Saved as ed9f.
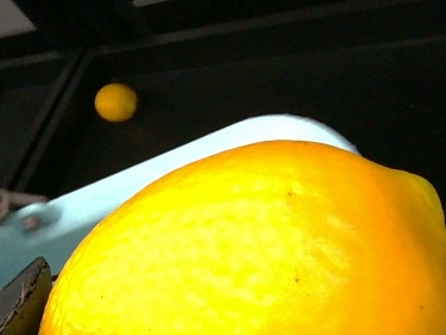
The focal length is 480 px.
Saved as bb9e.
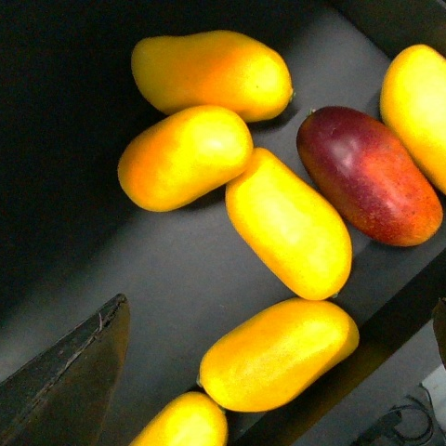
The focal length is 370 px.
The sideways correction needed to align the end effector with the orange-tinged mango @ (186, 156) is 5 cm left.
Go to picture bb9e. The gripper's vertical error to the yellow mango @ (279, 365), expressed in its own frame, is 13 cm down.
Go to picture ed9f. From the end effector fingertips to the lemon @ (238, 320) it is 4 cm.
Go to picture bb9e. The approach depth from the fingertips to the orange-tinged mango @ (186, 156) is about 14 cm.
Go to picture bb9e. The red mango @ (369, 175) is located 15 cm from the end effector's fingertips.
